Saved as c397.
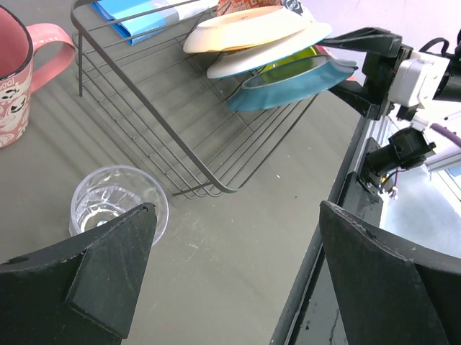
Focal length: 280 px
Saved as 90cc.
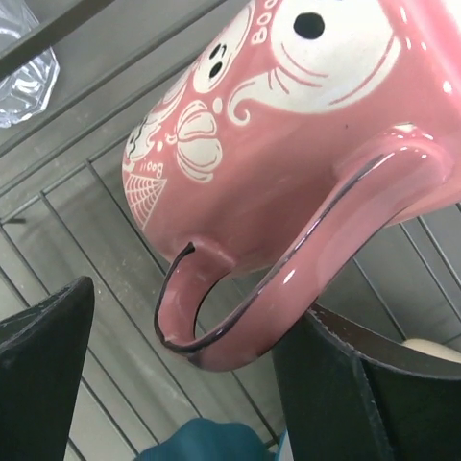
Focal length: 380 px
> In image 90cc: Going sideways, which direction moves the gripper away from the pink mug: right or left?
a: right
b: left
b
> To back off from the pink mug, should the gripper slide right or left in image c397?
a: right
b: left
a
